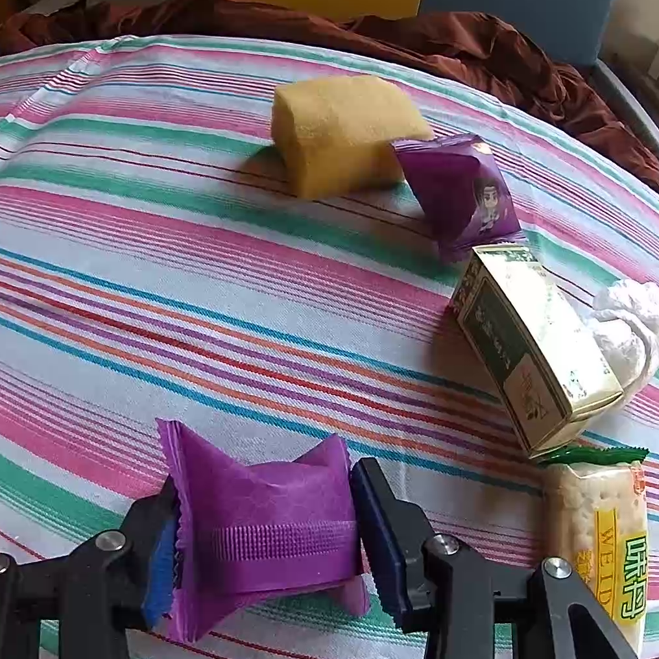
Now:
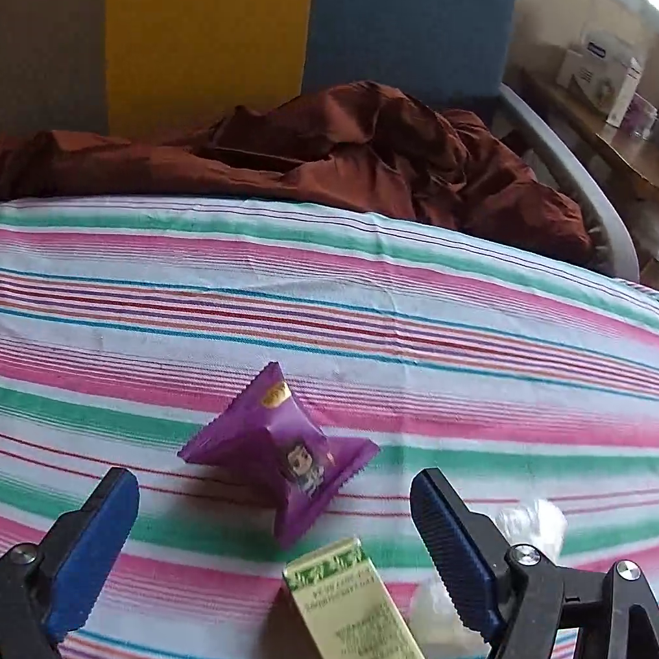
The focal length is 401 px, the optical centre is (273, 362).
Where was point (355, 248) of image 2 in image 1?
[486, 109]
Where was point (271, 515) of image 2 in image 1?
[437, 244]
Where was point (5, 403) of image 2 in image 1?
[174, 138]
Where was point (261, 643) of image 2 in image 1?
[430, 352]
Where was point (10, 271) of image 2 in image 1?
[177, 66]
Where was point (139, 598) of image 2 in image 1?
[308, 288]
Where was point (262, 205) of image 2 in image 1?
[406, 69]
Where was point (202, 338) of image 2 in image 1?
hidden
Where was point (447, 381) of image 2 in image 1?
[564, 208]
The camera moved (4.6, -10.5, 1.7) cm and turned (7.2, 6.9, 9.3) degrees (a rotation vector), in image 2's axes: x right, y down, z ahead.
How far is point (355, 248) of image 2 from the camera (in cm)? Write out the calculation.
Same point in image 1: (486, 109)
Lens distortion: too large to triangulate
Depth by eye ≈ 24.0 cm
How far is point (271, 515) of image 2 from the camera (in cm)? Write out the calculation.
Same point in image 1: (437, 244)
Lens distortion: too large to triangulate
Depth by eye ≈ 15.8 cm
